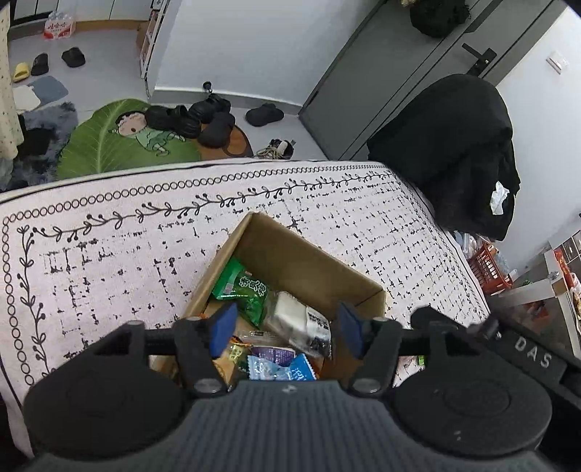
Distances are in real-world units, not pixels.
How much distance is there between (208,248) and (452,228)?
1.953 feet

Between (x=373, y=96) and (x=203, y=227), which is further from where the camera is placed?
(x=373, y=96)

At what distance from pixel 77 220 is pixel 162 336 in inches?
9.46

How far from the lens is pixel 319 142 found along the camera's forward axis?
149.1 centimetres

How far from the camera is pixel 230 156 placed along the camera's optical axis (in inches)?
42.25

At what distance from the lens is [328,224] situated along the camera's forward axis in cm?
41.3

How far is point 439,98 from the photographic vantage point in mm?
547

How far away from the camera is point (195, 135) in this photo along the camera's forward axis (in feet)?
3.335

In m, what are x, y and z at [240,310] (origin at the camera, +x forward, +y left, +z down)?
(0.260, 0.047, 0.068)

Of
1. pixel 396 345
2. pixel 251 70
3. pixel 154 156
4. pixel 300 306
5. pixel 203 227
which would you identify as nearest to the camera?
pixel 396 345

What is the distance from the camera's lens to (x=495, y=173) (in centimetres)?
52.2

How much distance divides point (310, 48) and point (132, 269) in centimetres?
141.3

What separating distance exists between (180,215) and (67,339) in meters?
0.193

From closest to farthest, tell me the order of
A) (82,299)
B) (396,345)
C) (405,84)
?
(396,345) → (82,299) → (405,84)

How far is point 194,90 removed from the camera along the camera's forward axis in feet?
3.574

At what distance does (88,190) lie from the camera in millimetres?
247

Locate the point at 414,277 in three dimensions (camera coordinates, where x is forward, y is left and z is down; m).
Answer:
(0.443, -0.226, 0.062)

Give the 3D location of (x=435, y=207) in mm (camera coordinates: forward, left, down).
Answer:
(594, -365, -87)

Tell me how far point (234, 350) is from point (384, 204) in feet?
1.394

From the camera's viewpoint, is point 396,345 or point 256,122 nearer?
point 396,345

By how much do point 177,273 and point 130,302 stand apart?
0.201 ft

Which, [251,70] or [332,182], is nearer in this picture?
[332,182]

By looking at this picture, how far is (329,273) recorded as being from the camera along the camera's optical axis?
25.6cm
